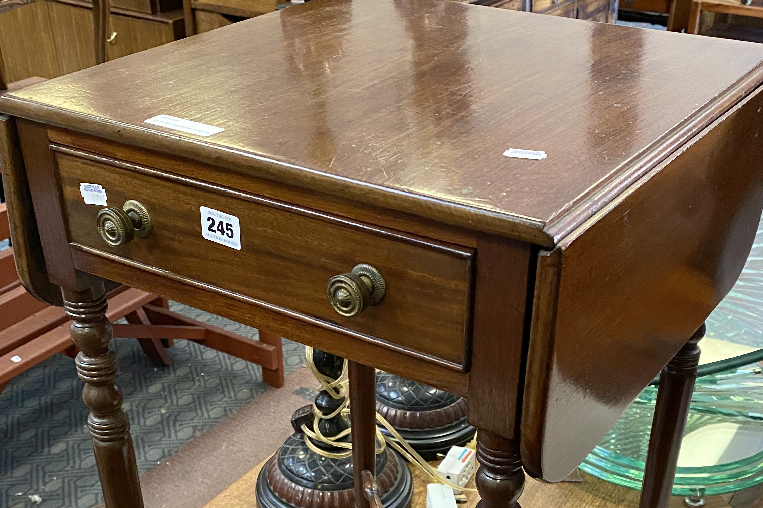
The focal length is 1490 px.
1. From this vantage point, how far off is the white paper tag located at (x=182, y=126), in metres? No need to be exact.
1.15 m
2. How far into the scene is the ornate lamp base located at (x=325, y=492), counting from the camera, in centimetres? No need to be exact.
192 cm
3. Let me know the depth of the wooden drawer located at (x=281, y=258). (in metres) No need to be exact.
1.15 m
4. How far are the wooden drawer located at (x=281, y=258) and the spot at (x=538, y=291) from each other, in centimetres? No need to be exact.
23 cm
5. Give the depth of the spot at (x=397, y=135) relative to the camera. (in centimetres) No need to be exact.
114 cm
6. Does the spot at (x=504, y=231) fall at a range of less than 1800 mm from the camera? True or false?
true
